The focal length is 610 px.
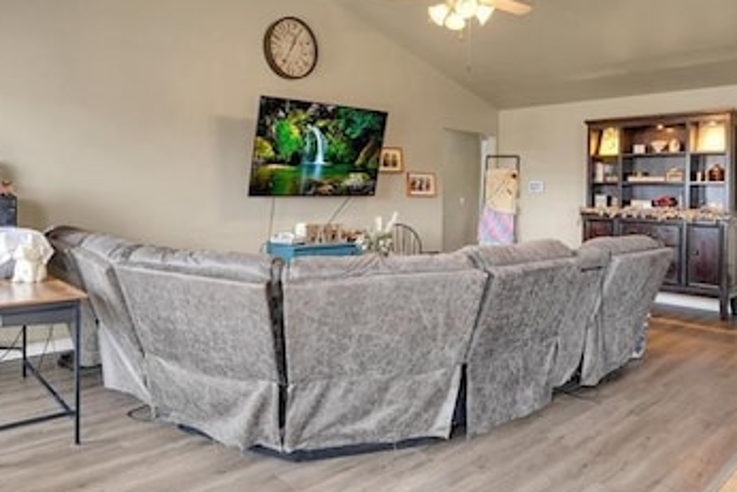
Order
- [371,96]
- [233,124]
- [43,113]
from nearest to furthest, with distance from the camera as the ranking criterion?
1. [43,113]
2. [233,124]
3. [371,96]

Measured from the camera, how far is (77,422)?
3.15m

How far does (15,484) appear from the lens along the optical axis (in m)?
2.74

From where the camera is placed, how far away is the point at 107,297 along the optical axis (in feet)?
11.2

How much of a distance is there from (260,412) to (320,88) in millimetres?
4193

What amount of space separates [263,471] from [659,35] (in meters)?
5.27

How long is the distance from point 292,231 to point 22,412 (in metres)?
3.17

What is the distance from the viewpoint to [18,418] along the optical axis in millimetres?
3471

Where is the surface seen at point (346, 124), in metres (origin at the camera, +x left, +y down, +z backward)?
(0.25, -1.30, -6.40)

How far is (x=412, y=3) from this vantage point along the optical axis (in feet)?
20.1

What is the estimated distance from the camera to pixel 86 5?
15.5ft

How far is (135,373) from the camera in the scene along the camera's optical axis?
11.8 ft

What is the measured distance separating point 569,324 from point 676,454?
33.9 inches

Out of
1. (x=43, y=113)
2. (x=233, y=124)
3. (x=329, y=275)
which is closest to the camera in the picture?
(x=329, y=275)

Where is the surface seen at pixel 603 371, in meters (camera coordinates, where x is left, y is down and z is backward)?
(-1.55, 0.81, -4.22)

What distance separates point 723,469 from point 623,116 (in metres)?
5.20

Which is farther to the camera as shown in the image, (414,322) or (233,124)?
(233,124)

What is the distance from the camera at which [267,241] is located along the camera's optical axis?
6.04 metres

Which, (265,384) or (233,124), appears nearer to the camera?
(265,384)

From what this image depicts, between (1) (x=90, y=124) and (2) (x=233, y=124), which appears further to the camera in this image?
(2) (x=233, y=124)

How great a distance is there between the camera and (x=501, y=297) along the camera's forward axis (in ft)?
10.4

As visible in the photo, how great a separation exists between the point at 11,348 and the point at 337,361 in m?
2.85

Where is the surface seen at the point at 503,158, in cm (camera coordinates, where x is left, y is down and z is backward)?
(-185, -123, -848)
